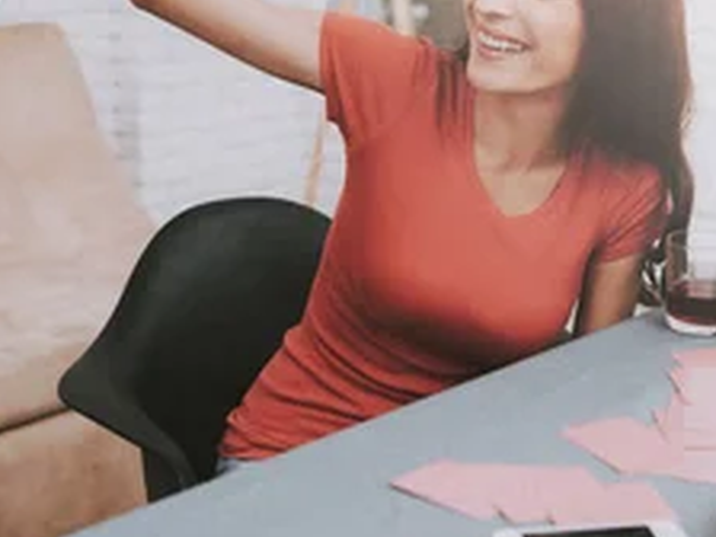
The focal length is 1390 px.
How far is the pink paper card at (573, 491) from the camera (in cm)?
117.7
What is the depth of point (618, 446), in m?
1.276
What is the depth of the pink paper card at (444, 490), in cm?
116.9
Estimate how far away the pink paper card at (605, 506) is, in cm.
113.9
